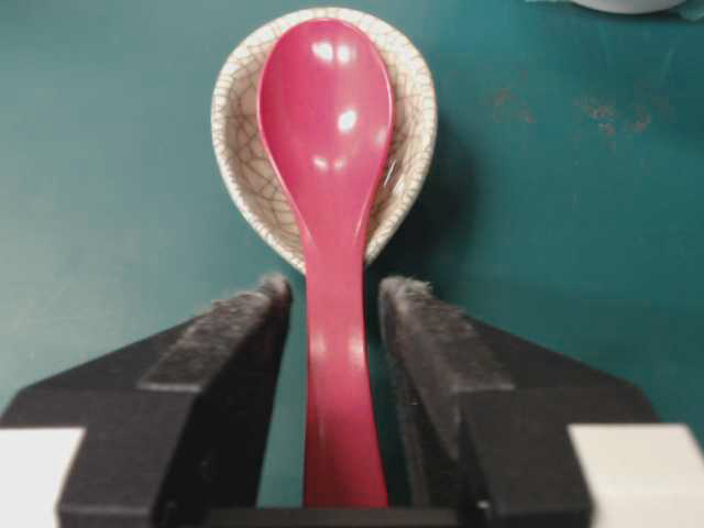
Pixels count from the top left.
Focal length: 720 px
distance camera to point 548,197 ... 0.223 m
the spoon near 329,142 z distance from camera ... 0.210 m
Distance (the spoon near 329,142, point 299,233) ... 0.032 m
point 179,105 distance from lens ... 0.247 m
